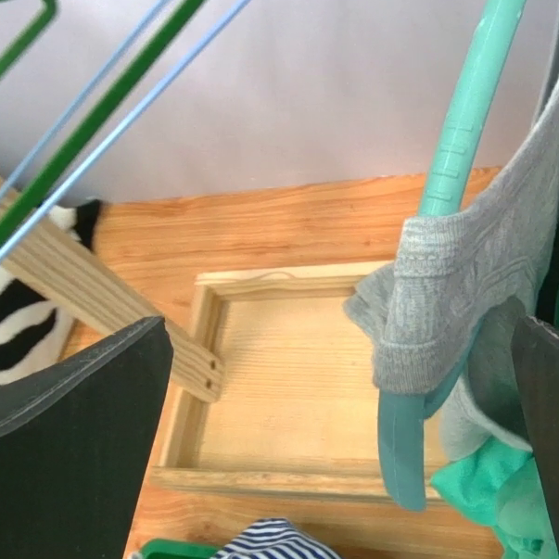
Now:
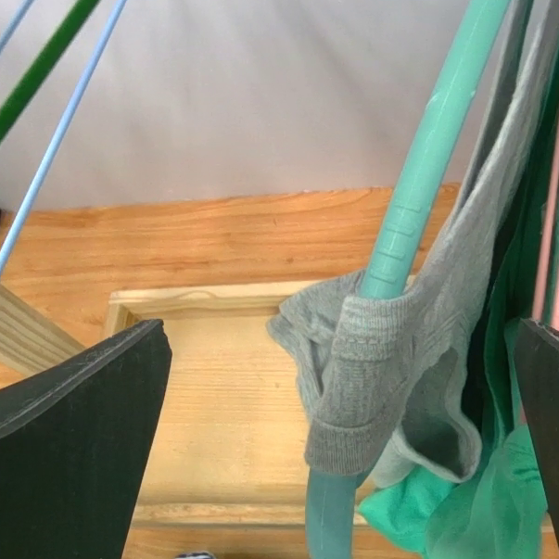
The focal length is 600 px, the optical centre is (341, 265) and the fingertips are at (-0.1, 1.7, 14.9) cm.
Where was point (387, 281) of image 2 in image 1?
[443, 199]
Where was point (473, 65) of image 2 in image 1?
out of view
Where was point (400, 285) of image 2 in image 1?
[456, 203]
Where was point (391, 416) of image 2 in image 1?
[455, 338]
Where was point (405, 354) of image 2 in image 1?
[467, 277]
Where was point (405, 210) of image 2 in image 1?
[458, 131]
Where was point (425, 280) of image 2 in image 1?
[482, 201]
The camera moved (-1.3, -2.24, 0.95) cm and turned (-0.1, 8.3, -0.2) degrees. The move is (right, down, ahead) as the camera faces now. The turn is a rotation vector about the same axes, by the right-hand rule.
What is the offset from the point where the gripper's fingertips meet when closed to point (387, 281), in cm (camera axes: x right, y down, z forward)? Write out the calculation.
Match in image 1: (443, 199)
Lens distortion: small
Corrected for the turn = (443, 199) rotated by (0.1, -8.3, 0.2) degrees = (355, 199)
Disparity in y = 199 − 281 = -82 px
Pixels from centre = 199 − 265 = -66 px
Depth = (focal length × move down − pixels from centre × move ahead) ÷ disparity = (600 × (-2.24) − (-66) × 0.95) ÷ (-82) = (-1344 − (-62.7)) ÷ (-82) = -1281.3 ÷ (-82) = 15.6 cm
Right of the camera = (x − centre x) × depth ÷ focal length = (387 − 341) × 15.6 ÷ 600 = 1.2 cm
Down from the camera = (y − centre y) × depth ÷ focal length = (281 − 265) × 15.6 ÷ 600 = 0.4 cm
Offset = (right, down, depth) − fingertips = (1.2, 0.4, 15.6) − (-0.1, 1.7, 14.9) = (1.3, -1.3, 0.7) cm
If I closed now, would that point be between the fingertips? maybe
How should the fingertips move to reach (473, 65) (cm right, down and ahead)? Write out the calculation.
Match in image 1: out of view, so can't triangulate
Depth ≈ 16.0 cm
Right of the camera = (x − centre x) × depth ÷ focal length = (473 − 341) × 16.0 ÷ 600 = 3.5 cm
Down from the camera = (y − centre y) × depth ÷ focal length = (65 − 265) × 16.0 ÷ 600 = -5.3 cm
Offset = (right, down, depth) − fingertips = (3.5, -5.3, 16.0) − (-0.1, 1.7, 14.9) = (3.6, -7.0, 1.1) cm
If I closed now, would that point be between the fingertips? no
